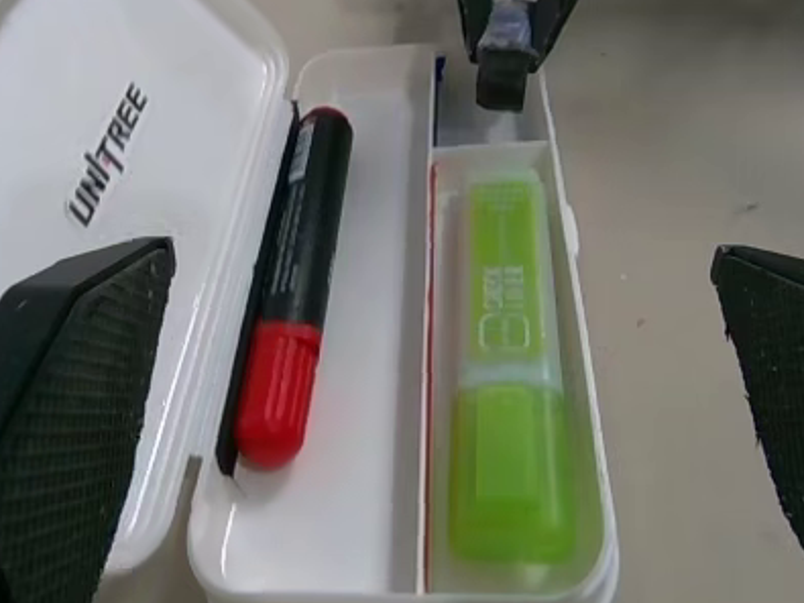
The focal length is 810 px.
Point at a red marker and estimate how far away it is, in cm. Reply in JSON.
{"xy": [273, 404], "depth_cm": 18.3}
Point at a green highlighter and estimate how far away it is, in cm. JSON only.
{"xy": [511, 489], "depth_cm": 15.9}
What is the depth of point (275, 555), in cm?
16.8
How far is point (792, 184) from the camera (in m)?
0.242
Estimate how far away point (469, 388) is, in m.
0.181
